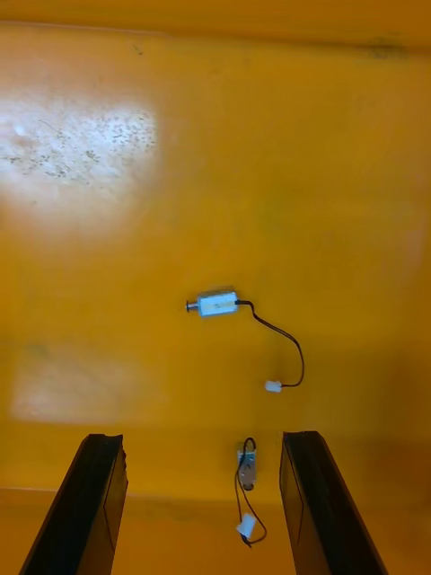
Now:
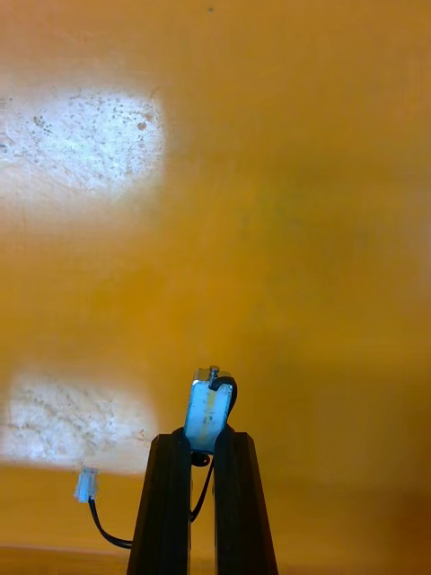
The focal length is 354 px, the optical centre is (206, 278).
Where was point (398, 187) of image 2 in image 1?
[361, 202]
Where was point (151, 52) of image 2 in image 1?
[175, 104]
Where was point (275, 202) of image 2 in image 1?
[268, 214]
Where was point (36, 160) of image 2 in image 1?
[87, 183]
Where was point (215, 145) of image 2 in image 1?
[223, 172]
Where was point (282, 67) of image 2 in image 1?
[273, 115]
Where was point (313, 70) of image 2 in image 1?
[296, 117]
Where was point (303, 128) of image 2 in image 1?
[289, 159]
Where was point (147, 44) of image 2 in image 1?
[173, 98]
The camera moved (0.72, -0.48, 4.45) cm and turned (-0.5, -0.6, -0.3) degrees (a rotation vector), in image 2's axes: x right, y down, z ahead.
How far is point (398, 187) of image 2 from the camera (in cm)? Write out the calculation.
Match in image 1: (361, 202)
Lens distortion: small
With the camera's turn undone = (361, 202) rotated by (0.5, 0.6, 0.3) degrees = (366, 199)
Shift in x = 366 − 398 = -32 px
Pixels from centre = 366 − 206 = 160 px
Depth = (focal length × move right − pixels from centre × move ahead) / shift = (354 × 0.72 − 160 × 4.45) / (-32) = (254.88 − 712) / (-32) = -457.12 / (-32) = 14.3 cm
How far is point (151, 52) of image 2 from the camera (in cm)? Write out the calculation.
Match in image 1: (175, 104)
Lens distortion: small
With the camera's turn undone = (175, 104) rotated by (0.5, 0.6, 0.3) degrees = (180, 100)
Shift in y = 100 − 52 = 48 px
Pixels from centre = 100 − 278 = -178 px
Depth = (focal length × move down − pixels from centre × move ahead) / shift = (354 × (-0.48) − (-178) × 4.45) / 48 = (-169.92 − (-792.1)) / 48 = 622.18 / 48 = 13.0 cm
